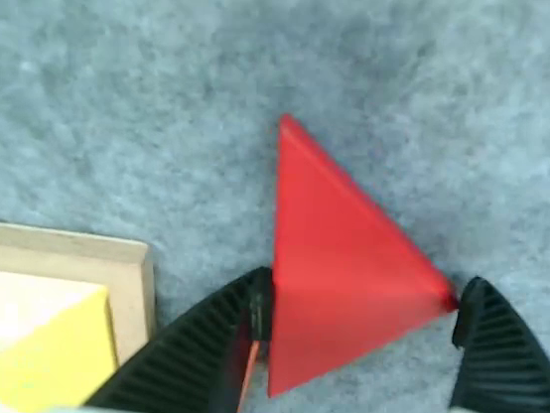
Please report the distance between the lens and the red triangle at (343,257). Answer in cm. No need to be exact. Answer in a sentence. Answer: Seen from the camera, the red triangle at (343,257) lies at a depth of 10 cm.
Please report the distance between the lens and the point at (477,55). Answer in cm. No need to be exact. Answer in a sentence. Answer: Seen from the camera, the point at (477,55) lies at a depth of 8 cm.
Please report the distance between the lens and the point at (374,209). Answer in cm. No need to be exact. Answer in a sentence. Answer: Seen from the camera, the point at (374,209) lies at a depth of 10 cm.
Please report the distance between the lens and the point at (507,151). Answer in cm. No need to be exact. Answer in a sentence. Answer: Seen from the camera, the point at (507,151) lies at a depth of 9 cm.
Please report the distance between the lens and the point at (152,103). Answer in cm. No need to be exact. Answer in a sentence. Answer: Seen from the camera, the point at (152,103) lies at a depth of 10 cm.
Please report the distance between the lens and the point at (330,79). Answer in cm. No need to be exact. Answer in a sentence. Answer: Seen from the camera, the point at (330,79) lies at a depth of 9 cm.
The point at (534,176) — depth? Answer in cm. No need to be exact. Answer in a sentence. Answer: The point at (534,176) is at a depth of 10 cm.
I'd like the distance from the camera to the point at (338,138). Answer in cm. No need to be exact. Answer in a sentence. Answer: The estimated depth of the point at (338,138) from the camera is 10 cm.
